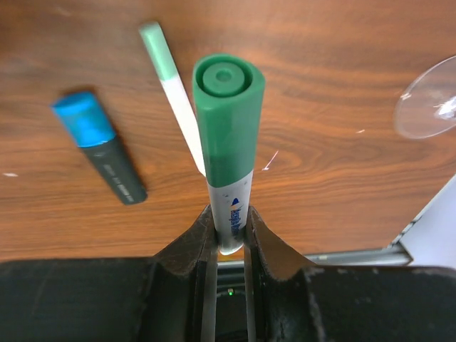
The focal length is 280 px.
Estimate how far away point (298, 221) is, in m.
0.33
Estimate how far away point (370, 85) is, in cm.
21.5
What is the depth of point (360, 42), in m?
0.19
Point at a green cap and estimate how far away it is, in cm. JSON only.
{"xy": [229, 85], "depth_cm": 6.2}
